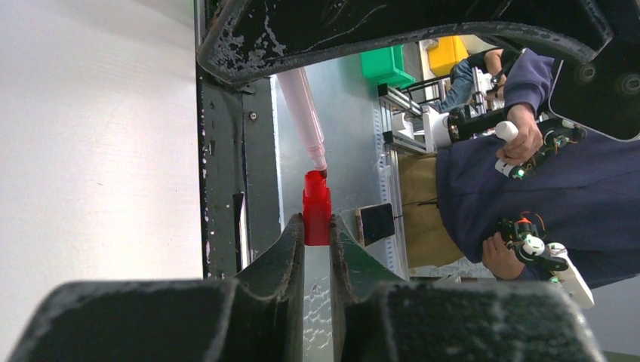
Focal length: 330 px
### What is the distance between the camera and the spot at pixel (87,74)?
287 mm

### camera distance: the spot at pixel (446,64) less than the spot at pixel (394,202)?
no

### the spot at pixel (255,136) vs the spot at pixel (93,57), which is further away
the spot at pixel (255,136)

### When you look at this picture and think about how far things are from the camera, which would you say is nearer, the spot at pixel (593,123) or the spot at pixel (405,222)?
the spot at pixel (593,123)

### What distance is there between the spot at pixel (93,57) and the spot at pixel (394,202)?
650 mm

